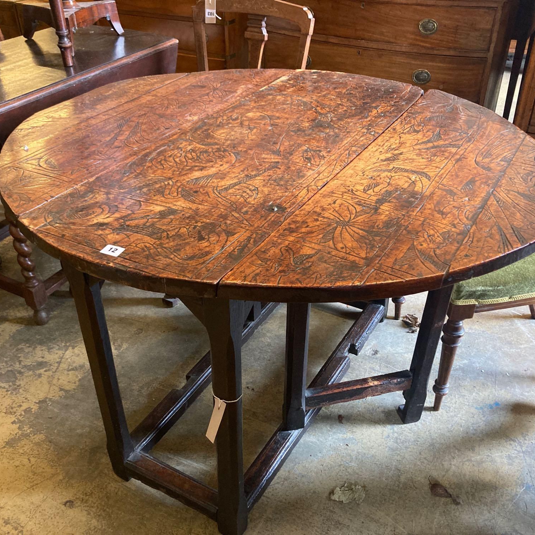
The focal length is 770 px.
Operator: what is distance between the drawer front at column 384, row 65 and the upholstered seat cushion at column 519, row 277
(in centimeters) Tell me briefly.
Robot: About 122 cm apart.
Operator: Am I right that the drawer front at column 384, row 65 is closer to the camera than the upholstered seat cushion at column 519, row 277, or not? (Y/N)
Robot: N.
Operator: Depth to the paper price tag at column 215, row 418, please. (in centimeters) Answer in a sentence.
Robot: I'd say 138 cm.
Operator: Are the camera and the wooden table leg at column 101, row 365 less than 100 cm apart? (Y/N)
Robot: N.
